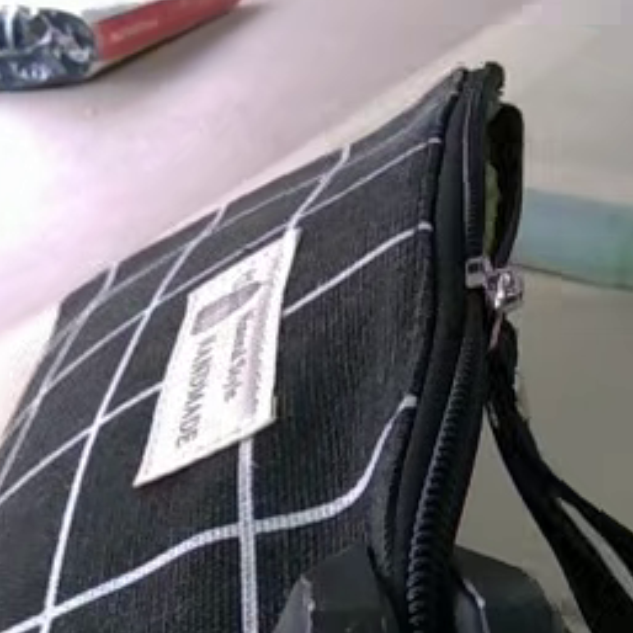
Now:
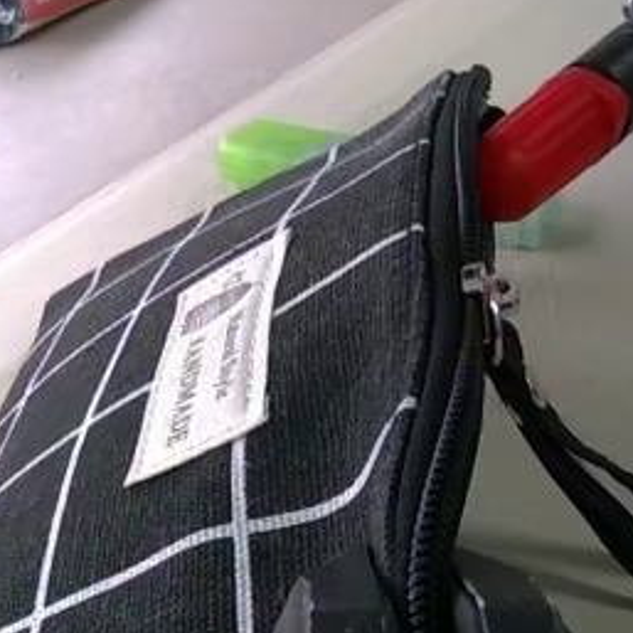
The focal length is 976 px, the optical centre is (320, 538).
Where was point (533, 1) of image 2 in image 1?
[612, 32]
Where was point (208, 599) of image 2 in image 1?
moved
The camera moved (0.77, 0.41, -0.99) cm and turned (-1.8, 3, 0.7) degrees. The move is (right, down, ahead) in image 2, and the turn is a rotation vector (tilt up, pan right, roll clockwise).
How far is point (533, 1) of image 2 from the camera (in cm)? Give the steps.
Match in image 1: (612, 32)
Lens distortion: too large to triangulate
Depth ≈ 41.6 cm
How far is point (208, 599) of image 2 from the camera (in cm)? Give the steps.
Match in image 1: it moved, so can't triangulate
Depth ≈ 12.0 cm
